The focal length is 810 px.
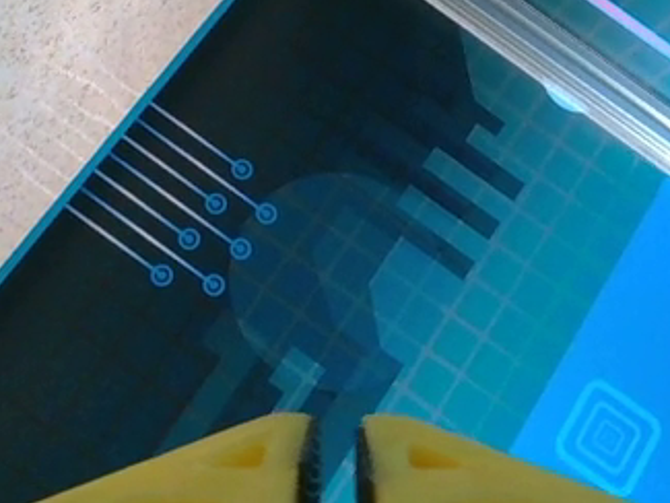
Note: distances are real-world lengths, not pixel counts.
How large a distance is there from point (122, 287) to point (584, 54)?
452 millimetres

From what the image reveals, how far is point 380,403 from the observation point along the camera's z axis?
67.6 cm

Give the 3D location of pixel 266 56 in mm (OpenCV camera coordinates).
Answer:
(-61, -174, 702)

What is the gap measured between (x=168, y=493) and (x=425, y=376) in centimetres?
62.4

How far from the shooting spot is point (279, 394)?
66.6 centimetres

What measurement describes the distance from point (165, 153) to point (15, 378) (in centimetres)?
21.4

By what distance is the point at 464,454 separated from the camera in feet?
0.264

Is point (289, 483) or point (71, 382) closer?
point (289, 483)

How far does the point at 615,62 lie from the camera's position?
2.320 feet

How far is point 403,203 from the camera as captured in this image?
70.2 centimetres

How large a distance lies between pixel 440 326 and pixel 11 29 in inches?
17.60

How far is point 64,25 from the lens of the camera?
39.4 cm

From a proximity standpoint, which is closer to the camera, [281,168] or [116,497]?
[116,497]

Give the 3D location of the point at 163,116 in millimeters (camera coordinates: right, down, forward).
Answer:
(-147, -116, 681)

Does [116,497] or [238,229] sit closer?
[116,497]

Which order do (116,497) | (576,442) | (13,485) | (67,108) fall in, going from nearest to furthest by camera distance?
(116,497) < (67,108) < (13,485) < (576,442)

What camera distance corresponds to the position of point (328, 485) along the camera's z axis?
26.04 inches

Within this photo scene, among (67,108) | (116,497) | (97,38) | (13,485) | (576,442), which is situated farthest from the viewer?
(576,442)

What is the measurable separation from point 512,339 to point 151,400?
11.96 inches

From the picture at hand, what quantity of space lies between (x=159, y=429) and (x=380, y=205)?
0.258 m

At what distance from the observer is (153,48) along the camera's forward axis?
55.1 cm

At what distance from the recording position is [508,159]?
721 millimetres

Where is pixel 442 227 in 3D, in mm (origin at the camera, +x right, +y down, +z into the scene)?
(93, -22, 704)
